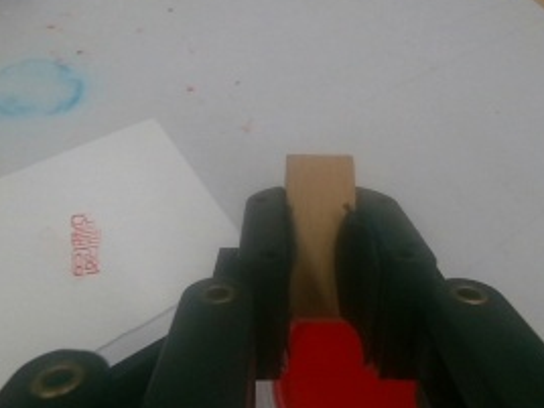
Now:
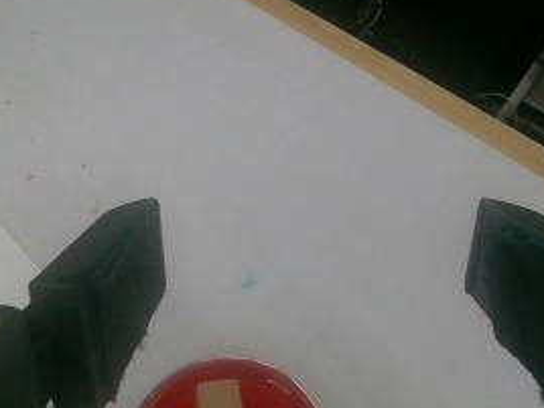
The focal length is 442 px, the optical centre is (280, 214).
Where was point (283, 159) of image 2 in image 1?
[431, 97]
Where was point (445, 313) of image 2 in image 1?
out of view
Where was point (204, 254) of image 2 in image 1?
hidden
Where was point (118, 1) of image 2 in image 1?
out of view
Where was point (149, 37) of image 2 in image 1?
out of view
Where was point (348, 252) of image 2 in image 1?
[488, 207]
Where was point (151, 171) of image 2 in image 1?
[299, 95]
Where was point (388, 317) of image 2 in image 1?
[522, 280]
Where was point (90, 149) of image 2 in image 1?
[243, 66]
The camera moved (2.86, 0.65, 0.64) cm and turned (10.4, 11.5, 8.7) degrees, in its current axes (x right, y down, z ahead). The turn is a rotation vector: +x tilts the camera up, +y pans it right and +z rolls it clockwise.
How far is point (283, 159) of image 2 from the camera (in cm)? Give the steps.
Match in image 1: (431, 97)
Lens distortion: small
With the camera's turn undone = (431, 97) rotated by (-10.4, -11.5, -8.7) degrees = (322, 170)
Parallax in x = 322 - 283 = 39 px
Pixels from centre = 322 - 280 = 42 px
Depth = (focal length * move right - pixels from centre * move ahead) / parallax = (442 * 2.86 - 42 * 0.64) / 39 = (1264.12 - 26.88) / 39 = 1237.24 / 39 = 31.7 cm
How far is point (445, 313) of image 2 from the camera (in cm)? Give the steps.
Match in image 1: out of view, so can't triangulate
Depth: about 24.9 cm
